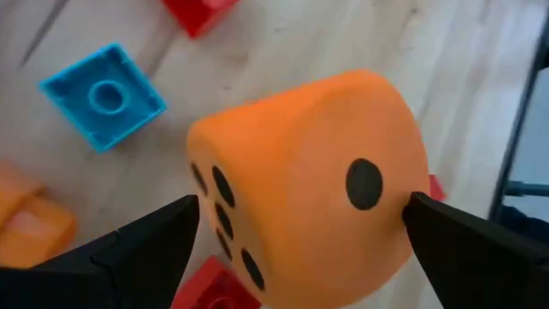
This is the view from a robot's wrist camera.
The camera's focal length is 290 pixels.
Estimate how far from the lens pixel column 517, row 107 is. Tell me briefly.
It's about 30.2 centimeters away.

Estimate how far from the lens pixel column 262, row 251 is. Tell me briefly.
It's about 8.5 centimeters away.

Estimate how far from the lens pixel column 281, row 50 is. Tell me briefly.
It's about 17.1 centimeters away.

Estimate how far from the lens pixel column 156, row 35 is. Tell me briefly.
It's about 14.0 centimeters away.

